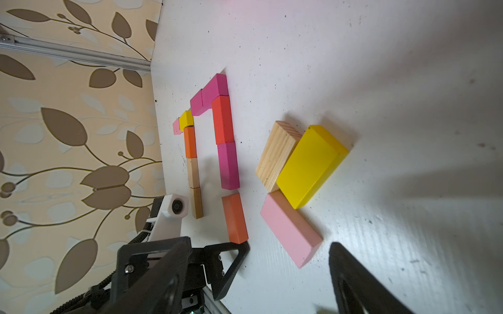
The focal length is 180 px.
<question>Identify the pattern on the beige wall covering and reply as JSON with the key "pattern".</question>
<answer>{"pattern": "leaves and branches"}</answer>
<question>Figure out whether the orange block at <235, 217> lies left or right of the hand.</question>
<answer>left</answer>
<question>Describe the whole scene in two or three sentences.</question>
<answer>Colourful rectangular blocks are spread over a pale surface, some of them lined up end to end and others in a small group. Dark gripper fingers show at the bottom edge, and another black robotic device is at the lower left. A beige wall with a leafy design runs along the left side.</answer>
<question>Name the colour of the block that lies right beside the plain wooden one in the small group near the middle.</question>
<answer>The yellow block lies right beside the plain wooden one.</answer>
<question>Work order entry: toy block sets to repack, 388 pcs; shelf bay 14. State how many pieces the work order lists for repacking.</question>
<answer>The work order lists 388 pcs for repacking.</answer>
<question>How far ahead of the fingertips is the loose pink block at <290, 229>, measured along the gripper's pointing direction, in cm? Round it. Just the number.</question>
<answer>5</answer>
